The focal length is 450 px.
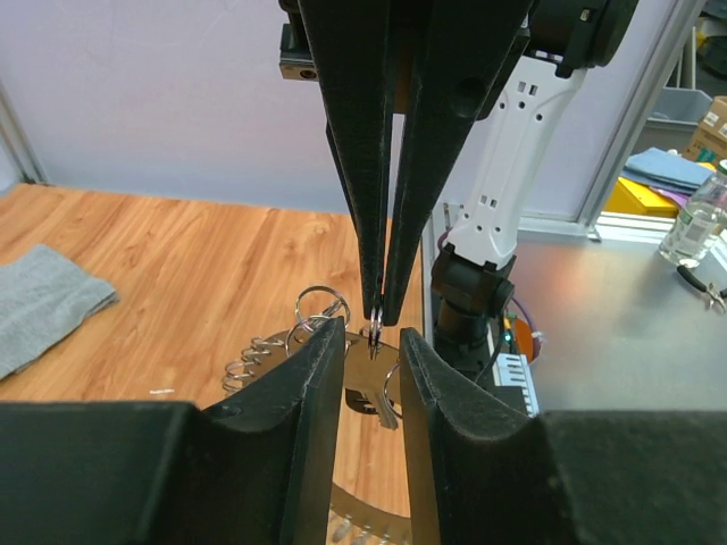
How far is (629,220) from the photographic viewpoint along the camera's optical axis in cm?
81.9

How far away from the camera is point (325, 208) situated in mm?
840

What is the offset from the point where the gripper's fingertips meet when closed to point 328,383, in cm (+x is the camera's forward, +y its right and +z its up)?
(-5.8, -0.8, -0.3)

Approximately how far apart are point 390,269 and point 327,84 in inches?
2.27

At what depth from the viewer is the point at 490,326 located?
59.7 centimetres

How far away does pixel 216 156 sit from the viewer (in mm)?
781

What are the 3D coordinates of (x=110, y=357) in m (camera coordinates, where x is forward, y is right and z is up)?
(0.520, -0.308, -0.095)

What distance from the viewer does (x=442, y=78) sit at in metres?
0.101

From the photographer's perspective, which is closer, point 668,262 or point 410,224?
point 410,224

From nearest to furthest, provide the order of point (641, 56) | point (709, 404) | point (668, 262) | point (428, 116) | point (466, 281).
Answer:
1. point (428, 116)
2. point (466, 281)
3. point (709, 404)
4. point (641, 56)
5. point (668, 262)

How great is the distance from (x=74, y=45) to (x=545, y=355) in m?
0.825

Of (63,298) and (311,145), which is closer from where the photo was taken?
(63,298)

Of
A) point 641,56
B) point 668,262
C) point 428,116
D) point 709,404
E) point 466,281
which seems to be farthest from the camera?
point 668,262

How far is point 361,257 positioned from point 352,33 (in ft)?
0.205

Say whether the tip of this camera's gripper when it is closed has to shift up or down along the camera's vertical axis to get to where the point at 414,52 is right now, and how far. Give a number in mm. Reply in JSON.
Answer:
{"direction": "up", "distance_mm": 70}

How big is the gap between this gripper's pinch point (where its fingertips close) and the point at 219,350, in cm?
43.7

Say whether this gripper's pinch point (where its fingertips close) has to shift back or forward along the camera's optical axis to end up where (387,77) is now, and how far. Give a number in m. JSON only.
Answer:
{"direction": "back", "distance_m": 0.046}

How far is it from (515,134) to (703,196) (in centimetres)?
46.6

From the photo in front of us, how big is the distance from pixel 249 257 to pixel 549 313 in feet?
1.465

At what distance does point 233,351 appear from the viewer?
539 mm

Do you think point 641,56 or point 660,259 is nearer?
point 641,56

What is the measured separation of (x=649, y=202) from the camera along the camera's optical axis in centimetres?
109.1

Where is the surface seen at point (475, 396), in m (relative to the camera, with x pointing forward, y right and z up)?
(0.084, 0.020, -0.023)

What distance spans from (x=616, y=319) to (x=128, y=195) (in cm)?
81.0

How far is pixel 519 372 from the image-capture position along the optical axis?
0.547 meters

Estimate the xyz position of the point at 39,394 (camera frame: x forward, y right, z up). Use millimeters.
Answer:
(477, -361, -129)

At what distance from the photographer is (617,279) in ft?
2.280
